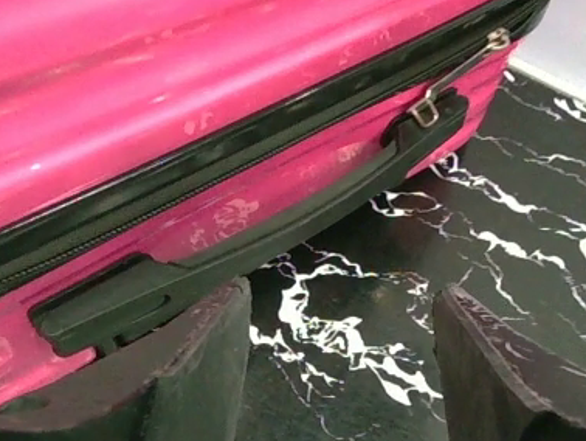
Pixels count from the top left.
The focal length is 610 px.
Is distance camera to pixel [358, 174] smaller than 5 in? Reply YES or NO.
NO.
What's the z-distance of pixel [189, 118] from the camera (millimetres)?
Around 184 mm.
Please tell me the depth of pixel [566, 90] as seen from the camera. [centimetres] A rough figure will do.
The depth is 43 cm.
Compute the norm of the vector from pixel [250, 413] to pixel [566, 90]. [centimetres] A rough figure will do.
roughly 32 cm
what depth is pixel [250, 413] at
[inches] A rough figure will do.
Roughly 11 in from the viewpoint.
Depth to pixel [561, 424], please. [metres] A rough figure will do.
I'd say 0.06 m.
